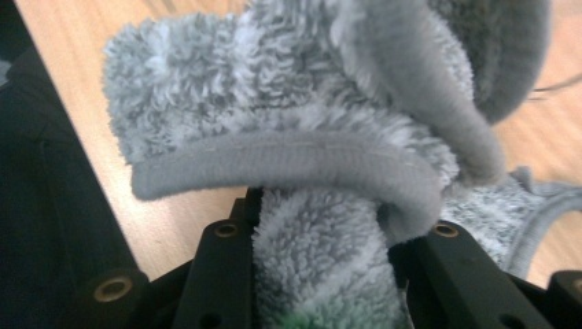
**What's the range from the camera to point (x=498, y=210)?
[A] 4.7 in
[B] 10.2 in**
A

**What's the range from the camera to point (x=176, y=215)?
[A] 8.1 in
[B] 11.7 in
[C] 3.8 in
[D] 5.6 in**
D

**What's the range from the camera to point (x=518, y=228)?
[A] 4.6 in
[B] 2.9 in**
A

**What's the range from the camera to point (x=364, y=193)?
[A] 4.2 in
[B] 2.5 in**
B

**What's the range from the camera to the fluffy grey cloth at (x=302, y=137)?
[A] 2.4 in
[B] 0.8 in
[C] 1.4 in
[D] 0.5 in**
A

